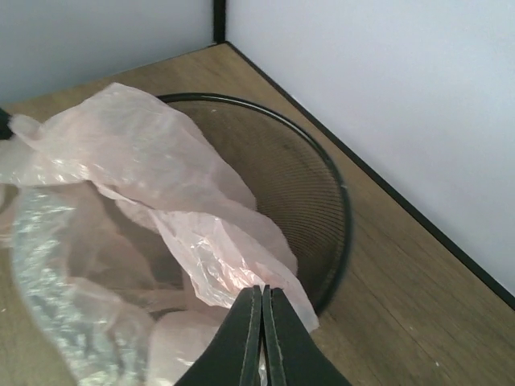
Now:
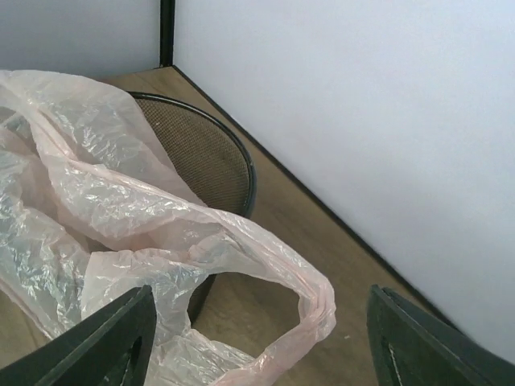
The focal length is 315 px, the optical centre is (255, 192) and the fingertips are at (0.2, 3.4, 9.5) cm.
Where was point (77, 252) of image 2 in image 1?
[138, 333]
